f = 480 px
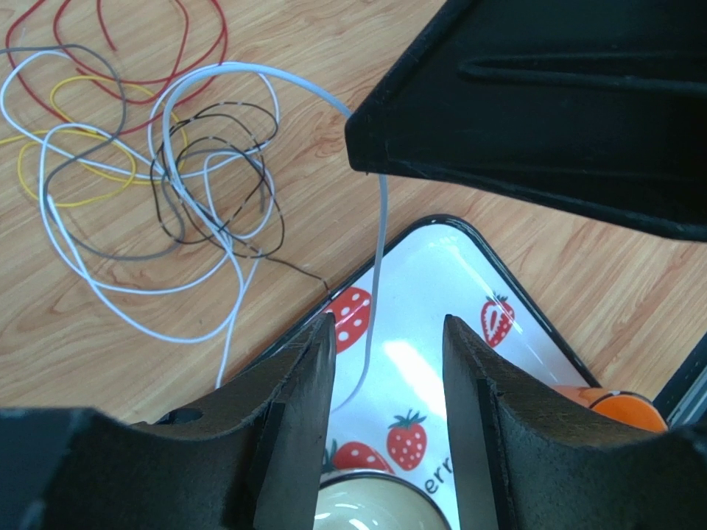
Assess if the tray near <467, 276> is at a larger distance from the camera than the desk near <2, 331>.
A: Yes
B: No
A
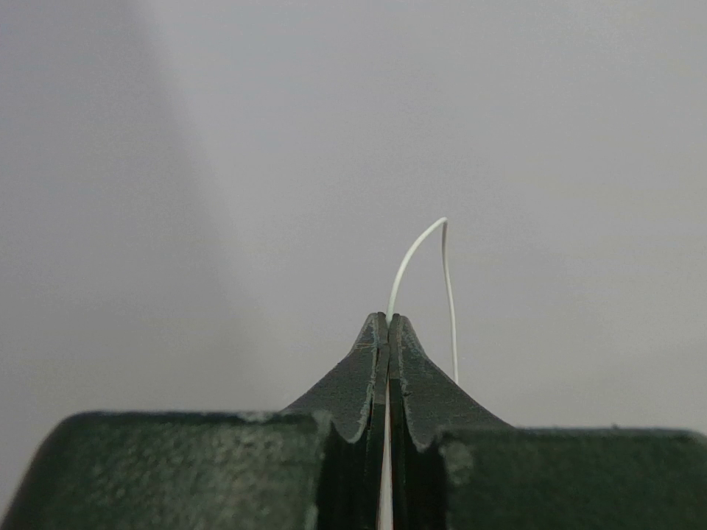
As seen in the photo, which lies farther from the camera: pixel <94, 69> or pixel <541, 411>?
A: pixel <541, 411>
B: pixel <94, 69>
A
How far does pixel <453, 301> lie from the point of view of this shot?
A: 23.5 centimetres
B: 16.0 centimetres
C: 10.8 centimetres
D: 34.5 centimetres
D
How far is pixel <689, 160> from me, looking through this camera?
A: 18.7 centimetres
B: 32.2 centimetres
B
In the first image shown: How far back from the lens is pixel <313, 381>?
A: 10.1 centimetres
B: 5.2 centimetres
A
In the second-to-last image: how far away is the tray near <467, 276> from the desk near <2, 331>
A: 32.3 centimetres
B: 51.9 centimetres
A
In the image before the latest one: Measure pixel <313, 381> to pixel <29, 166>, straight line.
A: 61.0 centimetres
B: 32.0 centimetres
B
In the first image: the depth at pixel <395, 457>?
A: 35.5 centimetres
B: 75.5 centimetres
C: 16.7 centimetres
A
